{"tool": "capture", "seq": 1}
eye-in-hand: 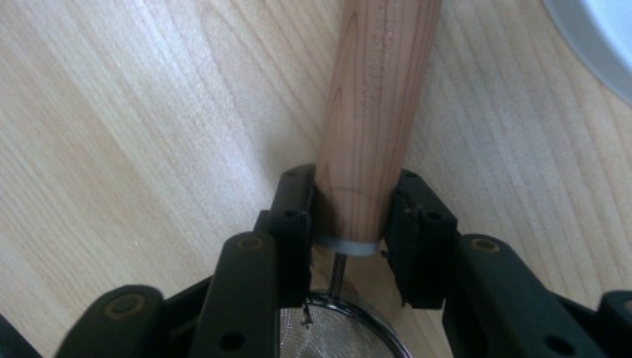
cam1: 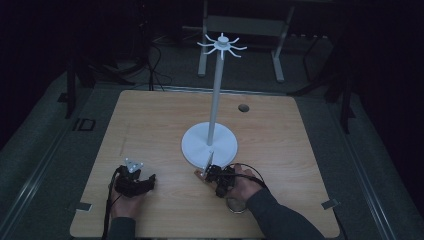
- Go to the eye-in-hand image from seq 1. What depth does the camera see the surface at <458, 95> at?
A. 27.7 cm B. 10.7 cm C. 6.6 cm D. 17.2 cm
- B
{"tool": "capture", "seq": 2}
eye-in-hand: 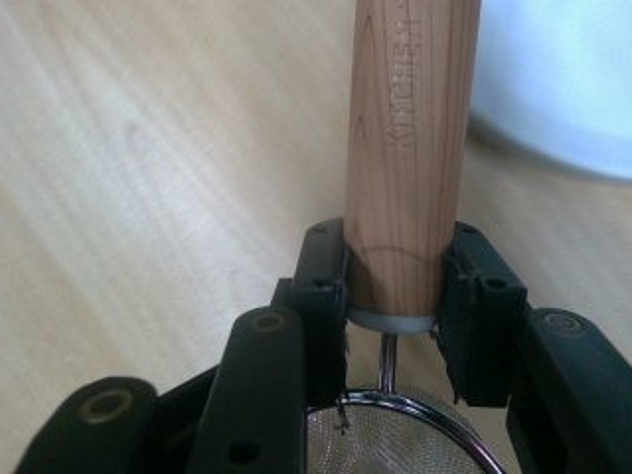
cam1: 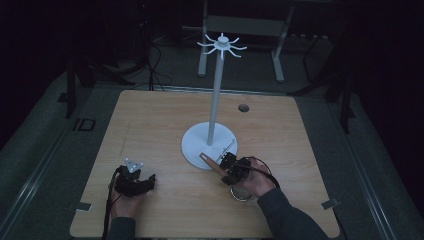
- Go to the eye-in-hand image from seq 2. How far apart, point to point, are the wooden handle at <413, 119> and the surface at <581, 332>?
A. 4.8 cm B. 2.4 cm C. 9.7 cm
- A
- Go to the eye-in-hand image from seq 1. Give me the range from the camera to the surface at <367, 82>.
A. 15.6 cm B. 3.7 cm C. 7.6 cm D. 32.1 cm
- C
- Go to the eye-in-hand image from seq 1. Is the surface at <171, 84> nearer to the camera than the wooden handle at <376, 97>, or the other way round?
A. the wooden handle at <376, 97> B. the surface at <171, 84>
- A
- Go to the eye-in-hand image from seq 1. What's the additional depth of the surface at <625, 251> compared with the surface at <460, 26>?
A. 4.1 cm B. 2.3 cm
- B
